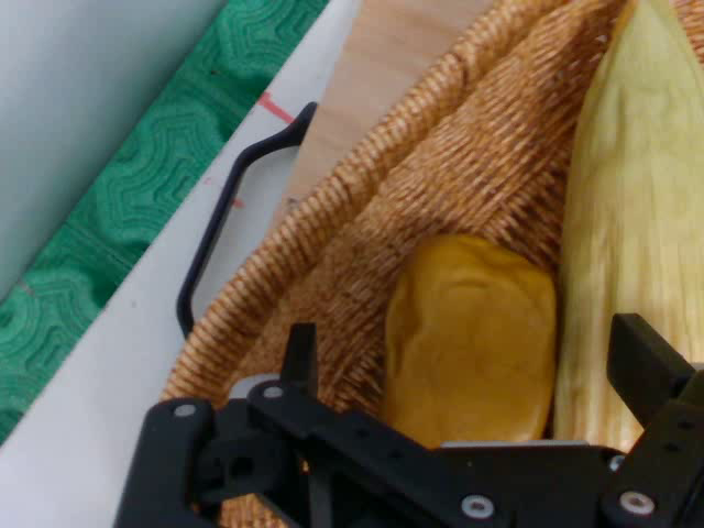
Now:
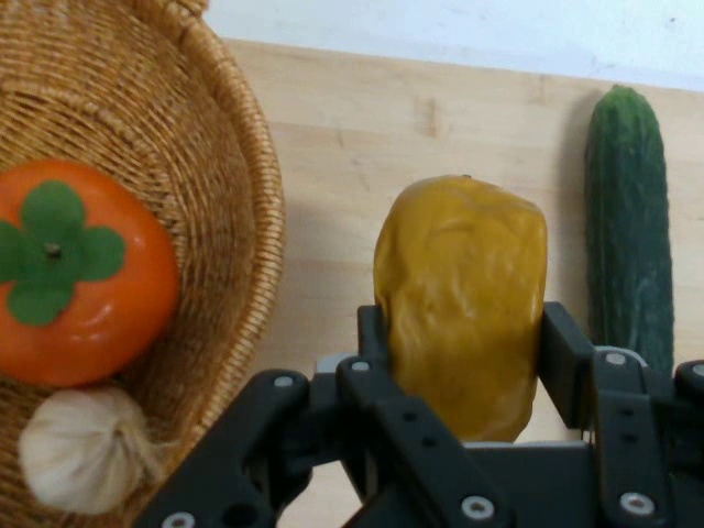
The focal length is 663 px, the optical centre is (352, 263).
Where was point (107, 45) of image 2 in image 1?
out of view
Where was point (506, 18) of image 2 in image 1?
out of view
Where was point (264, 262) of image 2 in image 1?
out of view
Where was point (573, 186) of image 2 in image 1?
out of view
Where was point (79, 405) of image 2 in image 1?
out of view
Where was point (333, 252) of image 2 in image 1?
out of view
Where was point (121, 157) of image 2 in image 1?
out of view
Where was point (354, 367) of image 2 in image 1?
on the gripper
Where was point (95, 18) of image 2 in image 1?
out of view
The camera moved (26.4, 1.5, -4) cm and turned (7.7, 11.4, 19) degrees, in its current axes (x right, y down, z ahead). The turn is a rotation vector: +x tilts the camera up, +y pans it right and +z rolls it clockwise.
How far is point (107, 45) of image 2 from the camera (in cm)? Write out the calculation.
Same point in image 1: out of view, so can't triangulate
Estimated depth ~ 31.6 cm
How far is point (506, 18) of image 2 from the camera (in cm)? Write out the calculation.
Same point in image 1: out of view, so can't triangulate
Estimated depth ~ 41.3 cm
